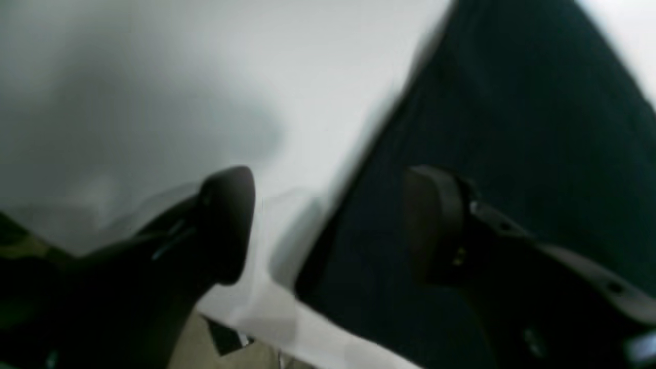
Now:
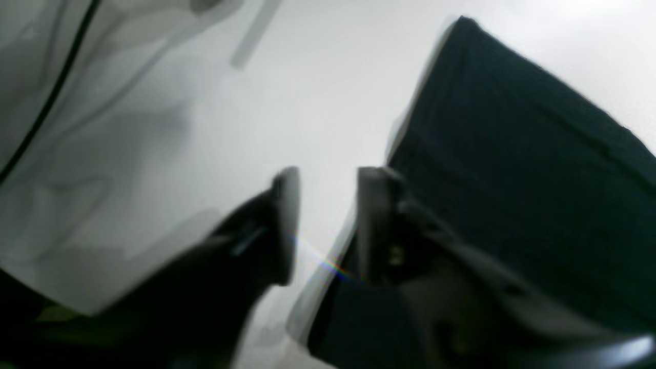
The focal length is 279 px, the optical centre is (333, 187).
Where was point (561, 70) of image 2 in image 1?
[619, 21]
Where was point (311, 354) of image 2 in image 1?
[298, 299]
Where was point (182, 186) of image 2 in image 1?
[153, 69]
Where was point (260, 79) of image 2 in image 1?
out of view
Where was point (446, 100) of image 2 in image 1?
[495, 24]
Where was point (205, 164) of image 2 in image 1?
[187, 46]
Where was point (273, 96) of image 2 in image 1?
out of view
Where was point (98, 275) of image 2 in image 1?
[23, 169]
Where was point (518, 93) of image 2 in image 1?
[573, 35]
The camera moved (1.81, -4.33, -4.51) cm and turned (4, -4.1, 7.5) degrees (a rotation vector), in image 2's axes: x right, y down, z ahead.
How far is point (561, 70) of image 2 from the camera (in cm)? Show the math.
Match in image 1: (619, 21)
Lens distortion: too large to triangulate
Estimated depth ≈ 27.0 cm
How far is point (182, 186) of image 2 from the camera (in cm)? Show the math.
Match in image 1: (153, 69)
Lens distortion: small
Without the rotation = (153, 69) rotated by (-4, 4.1, -7.5) degrees = (172, 117)
Shift in y = 117 − 186 = -69 px
Pixels from centre = 117 − 187 = -70 px
Depth = (focal length × move down − pixels from centre × move ahead) ÷ shift = (279 × (-4.33) − (-70) × (-4.51)) ÷ (-69) = (-1208.07 − 315.7) ÷ (-69) = -1523.77 ÷ (-69) = 22.1 cm
